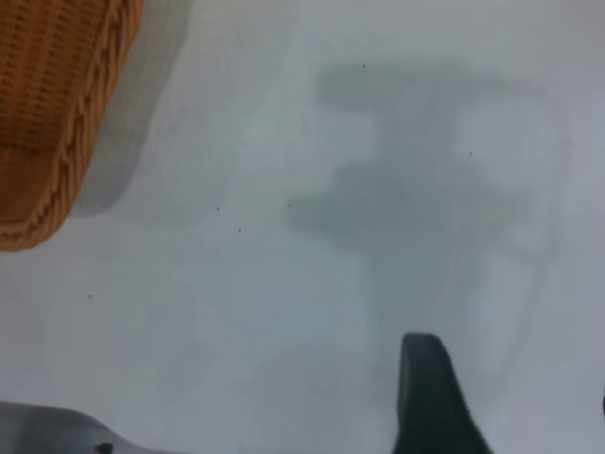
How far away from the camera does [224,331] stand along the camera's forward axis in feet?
1.303

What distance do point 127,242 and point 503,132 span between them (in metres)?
0.257

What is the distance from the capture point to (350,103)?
1.211ft

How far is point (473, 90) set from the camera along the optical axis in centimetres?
36.9

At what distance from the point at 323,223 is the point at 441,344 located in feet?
0.394

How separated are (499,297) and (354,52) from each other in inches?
7.53

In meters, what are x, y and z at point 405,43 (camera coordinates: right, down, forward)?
(0.067, -0.118, 0.363)

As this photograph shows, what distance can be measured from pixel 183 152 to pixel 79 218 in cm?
8.2

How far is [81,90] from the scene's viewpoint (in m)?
0.278

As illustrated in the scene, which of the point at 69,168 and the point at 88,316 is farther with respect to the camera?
the point at 88,316

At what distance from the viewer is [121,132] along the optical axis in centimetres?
37.0

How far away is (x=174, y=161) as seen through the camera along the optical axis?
37.4 centimetres

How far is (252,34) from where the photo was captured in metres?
0.360

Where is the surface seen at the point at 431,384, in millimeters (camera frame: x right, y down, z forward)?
(23, 27, 101)

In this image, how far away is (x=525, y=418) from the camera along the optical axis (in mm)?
415

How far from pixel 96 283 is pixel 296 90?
0.605ft

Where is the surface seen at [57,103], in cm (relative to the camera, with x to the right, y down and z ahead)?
(-14.6, -7.8, 35.3)

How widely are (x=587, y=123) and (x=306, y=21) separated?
0.192 meters

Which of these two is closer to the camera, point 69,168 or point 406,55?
point 69,168

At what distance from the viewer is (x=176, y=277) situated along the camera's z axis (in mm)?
389

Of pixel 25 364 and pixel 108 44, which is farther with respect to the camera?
pixel 25 364
